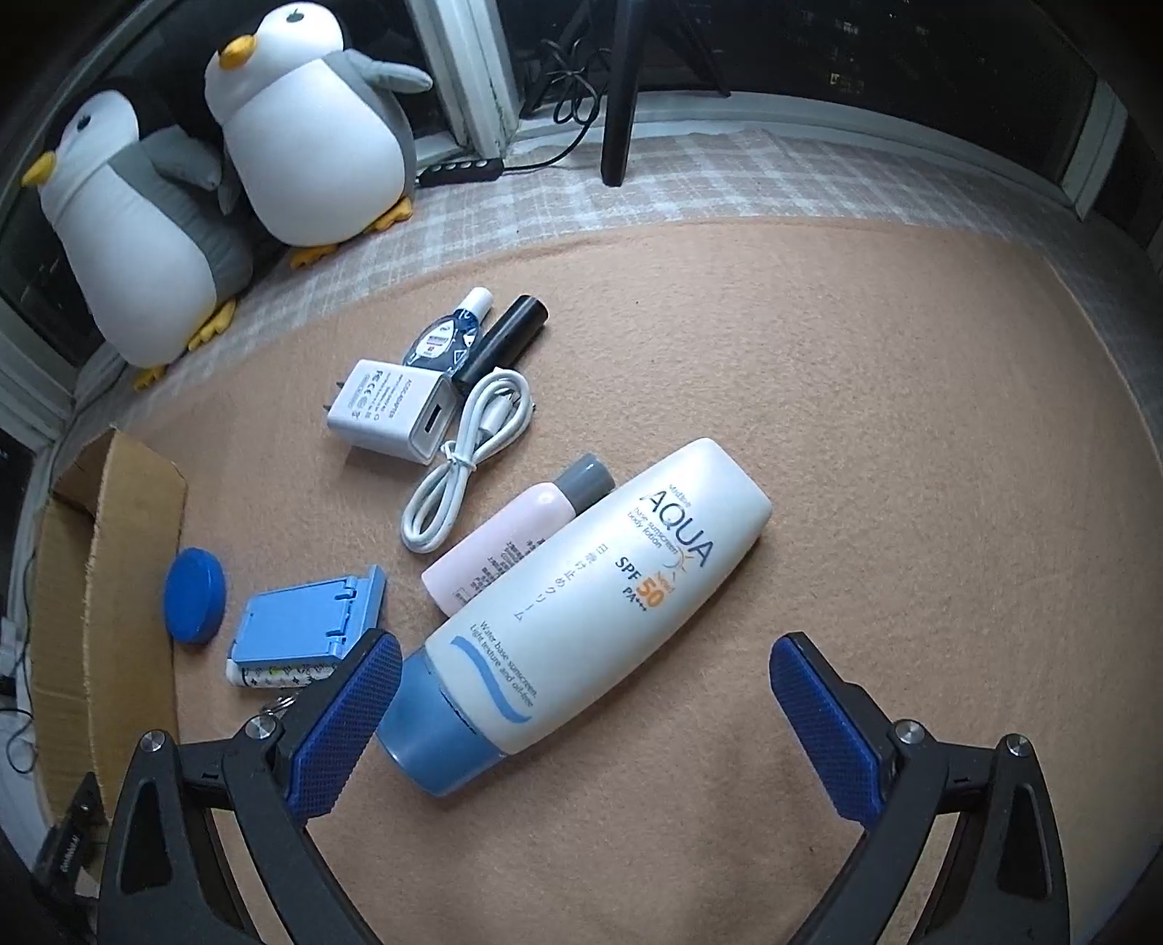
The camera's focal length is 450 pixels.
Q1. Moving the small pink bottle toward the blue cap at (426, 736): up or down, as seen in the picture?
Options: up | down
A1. down

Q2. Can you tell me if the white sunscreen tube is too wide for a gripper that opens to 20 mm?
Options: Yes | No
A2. Yes

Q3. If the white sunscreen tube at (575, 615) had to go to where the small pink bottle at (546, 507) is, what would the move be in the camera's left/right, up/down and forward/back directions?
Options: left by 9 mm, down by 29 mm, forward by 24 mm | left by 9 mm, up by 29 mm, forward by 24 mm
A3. left by 9 mm, up by 29 mm, forward by 24 mm

